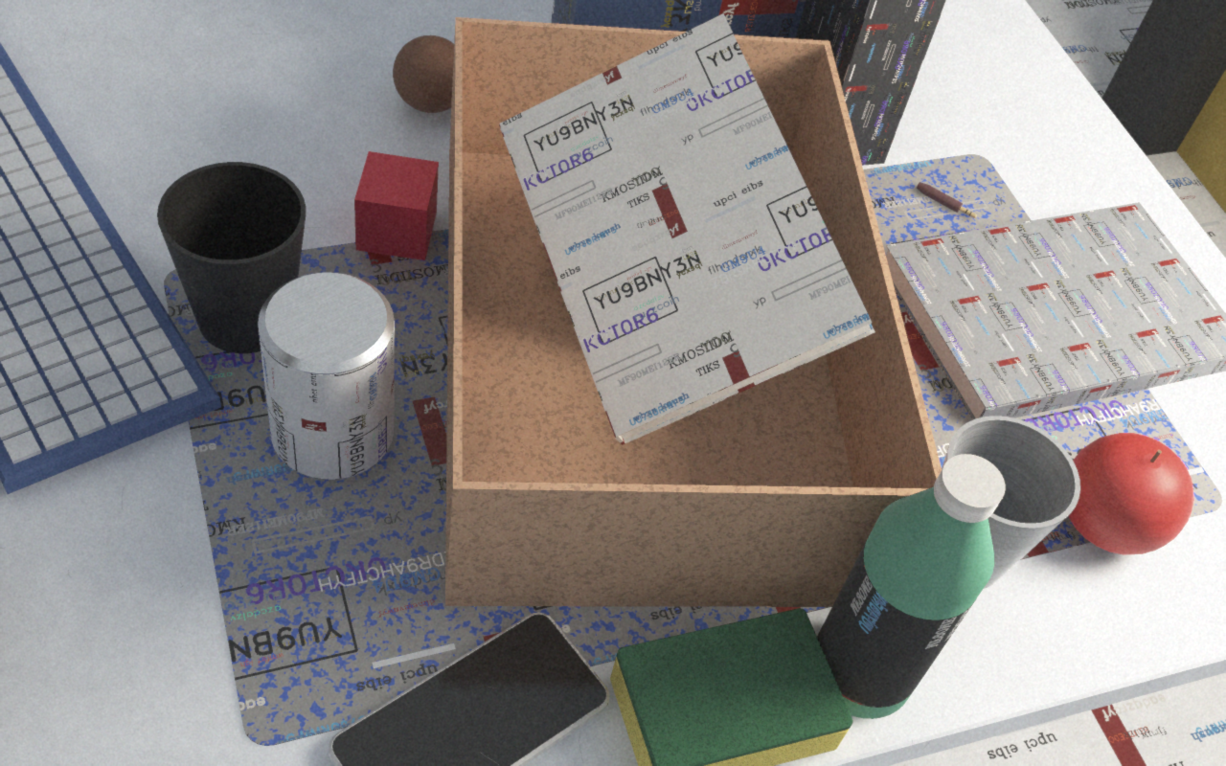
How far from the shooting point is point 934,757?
148.9cm

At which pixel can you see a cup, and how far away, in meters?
(233, 230), 0.865 meters

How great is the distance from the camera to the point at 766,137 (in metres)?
0.789

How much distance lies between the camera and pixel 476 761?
71.0cm

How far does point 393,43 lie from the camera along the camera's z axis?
3.528 ft

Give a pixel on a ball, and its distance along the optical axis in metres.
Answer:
(425, 73), 0.987 metres

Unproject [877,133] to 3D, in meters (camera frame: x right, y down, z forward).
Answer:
(0.201, -0.190, 1.031)

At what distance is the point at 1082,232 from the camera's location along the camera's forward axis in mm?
1011

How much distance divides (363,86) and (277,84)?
6.4 centimetres

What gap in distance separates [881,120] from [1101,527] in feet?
1.183

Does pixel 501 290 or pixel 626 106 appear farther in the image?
pixel 501 290

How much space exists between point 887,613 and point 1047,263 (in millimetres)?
404

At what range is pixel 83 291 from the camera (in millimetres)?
858

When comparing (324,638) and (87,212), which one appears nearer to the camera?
(324,638)

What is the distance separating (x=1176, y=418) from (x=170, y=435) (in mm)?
666

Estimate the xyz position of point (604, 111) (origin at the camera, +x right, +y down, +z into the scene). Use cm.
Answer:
(-0.5, -16.6, 82.8)

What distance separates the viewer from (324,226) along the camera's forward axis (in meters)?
0.944

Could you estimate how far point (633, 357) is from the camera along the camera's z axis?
0.768m

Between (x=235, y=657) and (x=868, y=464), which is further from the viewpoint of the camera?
(x=868, y=464)
